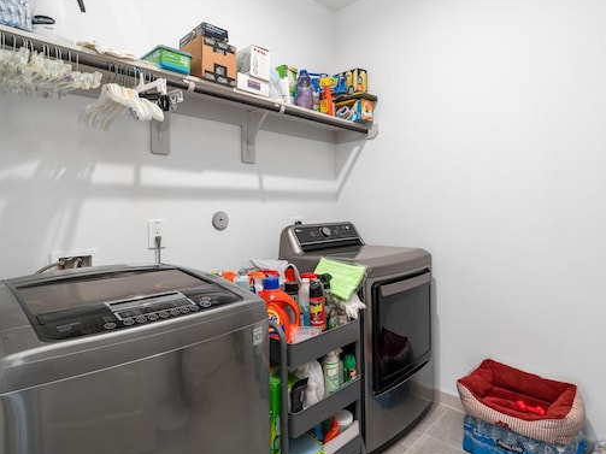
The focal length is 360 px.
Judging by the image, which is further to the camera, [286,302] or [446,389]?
[446,389]

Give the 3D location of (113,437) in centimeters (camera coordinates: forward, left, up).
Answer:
(76, 38, -42)

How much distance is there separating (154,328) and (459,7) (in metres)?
2.10

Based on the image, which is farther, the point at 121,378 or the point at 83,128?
the point at 83,128

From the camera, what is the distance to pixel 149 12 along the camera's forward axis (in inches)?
62.7

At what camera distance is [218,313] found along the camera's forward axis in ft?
2.96

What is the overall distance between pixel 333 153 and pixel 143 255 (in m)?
1.40

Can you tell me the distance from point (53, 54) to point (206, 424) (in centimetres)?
115

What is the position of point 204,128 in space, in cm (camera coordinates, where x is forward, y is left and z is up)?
(177, 48, 48)

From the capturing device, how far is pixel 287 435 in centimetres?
121

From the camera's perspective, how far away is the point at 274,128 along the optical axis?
207cm

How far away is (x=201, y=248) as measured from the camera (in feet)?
5.77

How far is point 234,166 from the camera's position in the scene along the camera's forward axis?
1.90 meters

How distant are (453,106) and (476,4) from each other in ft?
1.72

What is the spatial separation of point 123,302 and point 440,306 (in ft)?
5.46

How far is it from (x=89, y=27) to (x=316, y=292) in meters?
1.35

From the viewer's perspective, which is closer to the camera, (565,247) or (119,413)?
(119,413)

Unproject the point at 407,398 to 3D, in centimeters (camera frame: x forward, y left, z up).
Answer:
(175, -52, -83)

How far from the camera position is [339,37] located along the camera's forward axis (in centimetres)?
245

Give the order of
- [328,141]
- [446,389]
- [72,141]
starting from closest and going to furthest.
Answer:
1. [72,141]
2. [446,389]
3. [328,141]

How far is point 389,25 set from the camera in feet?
7.06

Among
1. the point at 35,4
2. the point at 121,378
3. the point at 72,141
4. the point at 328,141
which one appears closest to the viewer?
the point at 121,378

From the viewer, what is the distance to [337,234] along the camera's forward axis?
205cm
